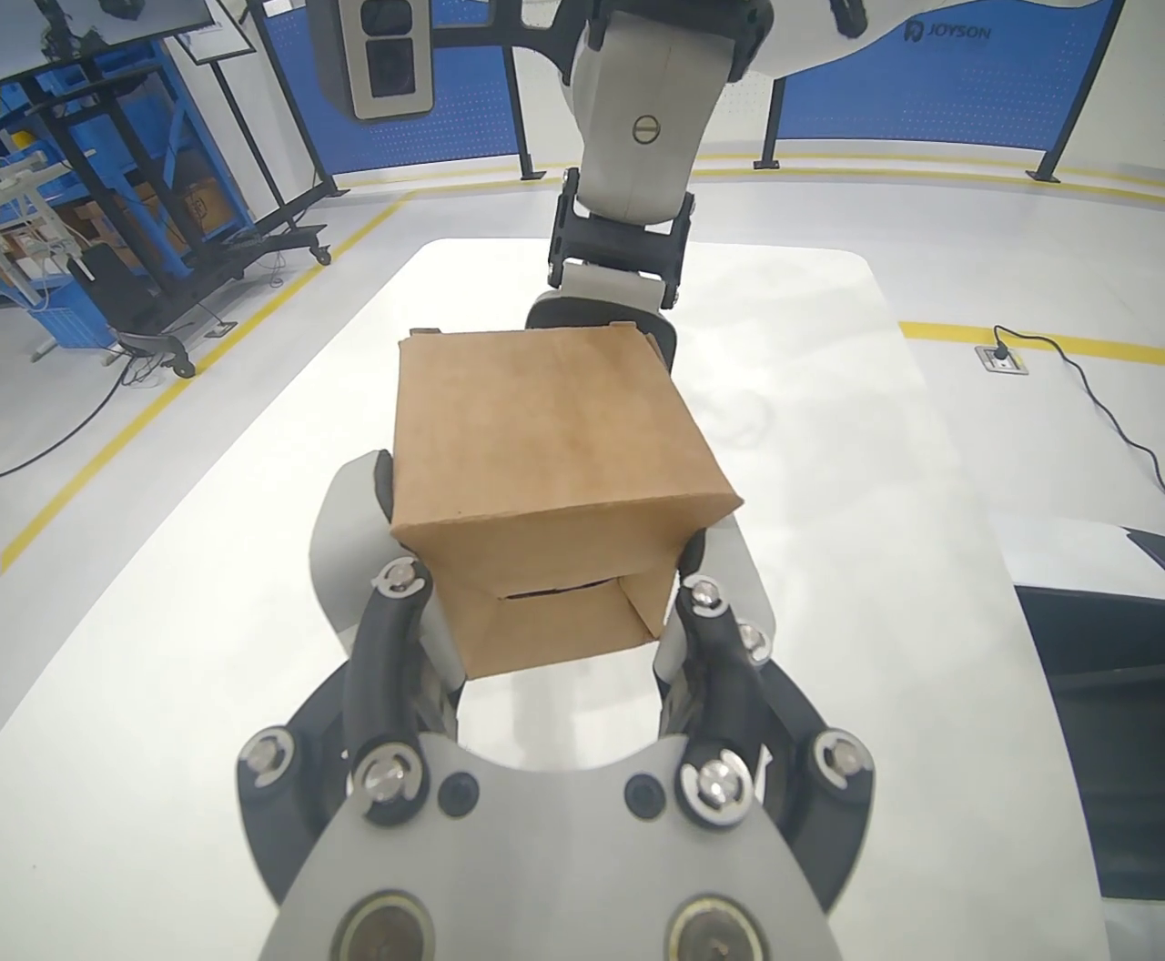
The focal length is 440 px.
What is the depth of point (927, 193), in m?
2.007
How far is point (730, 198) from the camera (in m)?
2.215
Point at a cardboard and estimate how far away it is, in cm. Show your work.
Position in the image: (556, 475)
Endpoints: (393, 506), (736, 495)
Span in the image = √((736 − 393)² + (506 − 495)²) = 343 px
Actual span ≈ 7.7 cm
Distance from the camera = focal length × actual span / span in the image = 440 × 7.7 / 343 = 9.9 cm
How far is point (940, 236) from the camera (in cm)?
173.0
